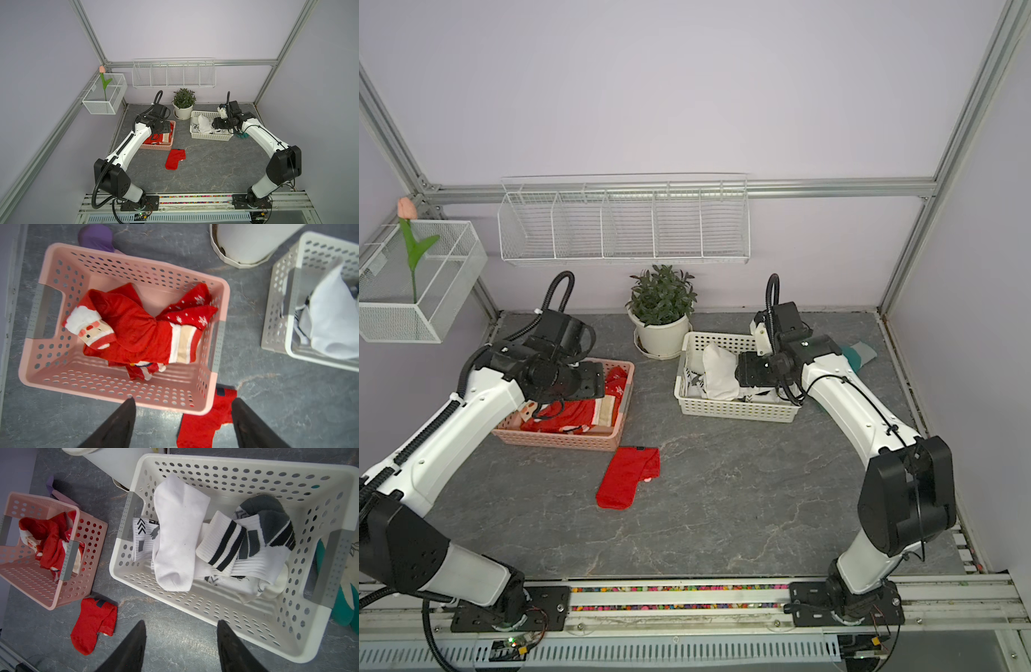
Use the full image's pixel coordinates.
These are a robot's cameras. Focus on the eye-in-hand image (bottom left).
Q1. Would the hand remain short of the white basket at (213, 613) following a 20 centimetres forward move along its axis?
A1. Nope

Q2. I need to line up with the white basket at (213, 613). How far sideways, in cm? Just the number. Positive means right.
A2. 5

